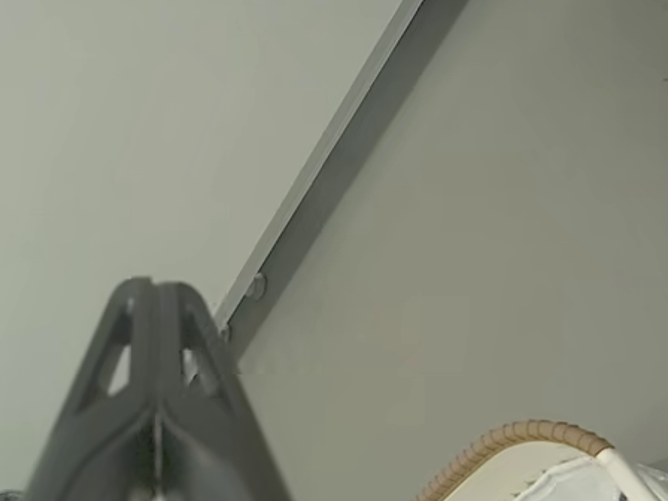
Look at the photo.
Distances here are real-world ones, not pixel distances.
Between the spot at pixel (658, 137) and the spot at pixel (595, 219), the distance is 0.071 m.
The distance between the camera and the spot at pixel (348, 179) comes out to 0.880 m.
Seen from the camera, the spot at pixel (239, 199) lies at a depth of 0.809 m.
The estimated depth of the spot at pixel (609, 155) from the camera is 0.628 m.
In this image, the spot at pixel (658, 137) is behind the spot at pixel (622, 473) by roughly 0.221 m.
The image puts the spot at pixel (595, 219) at a depth of 0.624 m.
The spot at pixel (498, 364) appears at a camera distance of 0.658 m.
